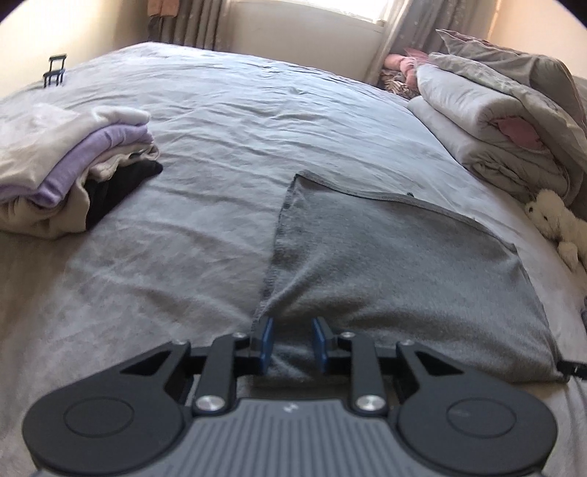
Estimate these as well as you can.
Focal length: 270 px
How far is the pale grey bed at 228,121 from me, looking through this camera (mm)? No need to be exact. Around 386 mm
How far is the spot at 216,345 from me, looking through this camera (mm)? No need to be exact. Around 93 mm
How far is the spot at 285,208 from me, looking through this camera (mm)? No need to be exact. Around 258 mm
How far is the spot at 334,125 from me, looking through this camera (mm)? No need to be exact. Around 484 mm
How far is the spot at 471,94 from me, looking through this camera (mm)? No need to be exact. Around 539 mm
